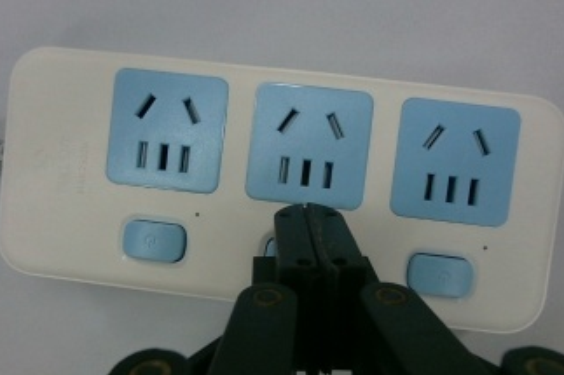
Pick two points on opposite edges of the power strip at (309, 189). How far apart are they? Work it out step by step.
True size ≈ 16.4 cm
Endpoints: (6, 154), (556, 219)
Size in pixels = sqrt((556 - 6)^2 + (219 - 154)^2) = 554 px
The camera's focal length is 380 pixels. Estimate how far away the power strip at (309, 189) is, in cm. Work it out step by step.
Depth = focal length * true size / size in pixels = 380 * 16.4 / 554 = 11.2 cm
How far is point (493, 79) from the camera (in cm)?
13.9
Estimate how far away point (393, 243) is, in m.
0.110
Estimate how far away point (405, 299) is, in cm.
7.0
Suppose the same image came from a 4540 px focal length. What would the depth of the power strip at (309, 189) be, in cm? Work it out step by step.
Depth = focal length * true size / size in pixels = 4540 * 16.4 / 554 = 134.4 cm
